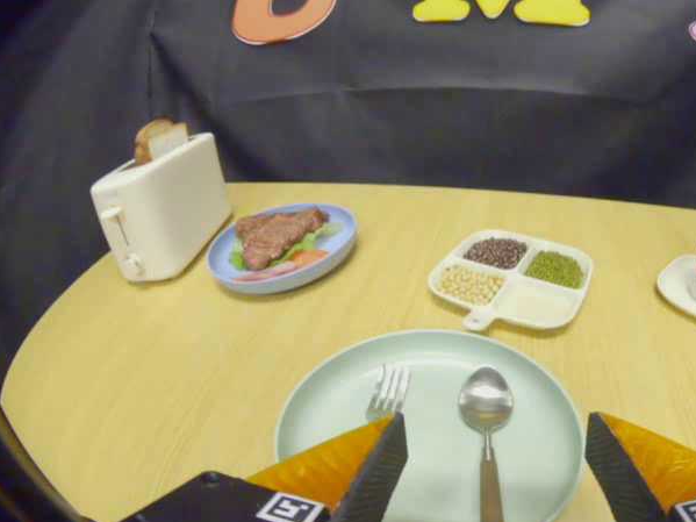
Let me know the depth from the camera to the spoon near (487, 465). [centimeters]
19.7 cm

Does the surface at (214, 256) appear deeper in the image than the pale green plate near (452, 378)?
yes

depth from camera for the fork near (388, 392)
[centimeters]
27.0 cm

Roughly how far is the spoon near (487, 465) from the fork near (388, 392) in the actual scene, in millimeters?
97 mm

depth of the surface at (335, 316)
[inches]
14.8 in

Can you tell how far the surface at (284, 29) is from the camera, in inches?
26.6 in

